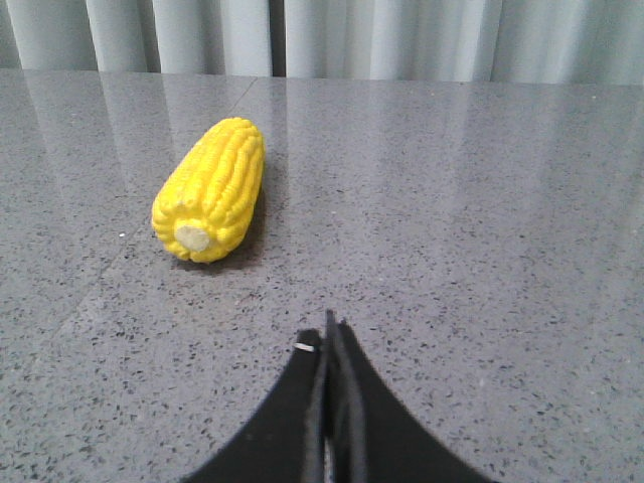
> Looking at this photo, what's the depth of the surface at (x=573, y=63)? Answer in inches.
25.6in
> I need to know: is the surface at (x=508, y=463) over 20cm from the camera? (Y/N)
N
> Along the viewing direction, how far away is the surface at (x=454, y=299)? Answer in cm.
24.9cm
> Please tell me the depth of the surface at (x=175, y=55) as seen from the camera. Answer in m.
0.681m
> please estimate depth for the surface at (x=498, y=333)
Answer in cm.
22.8cm
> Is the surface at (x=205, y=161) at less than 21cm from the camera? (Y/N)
N
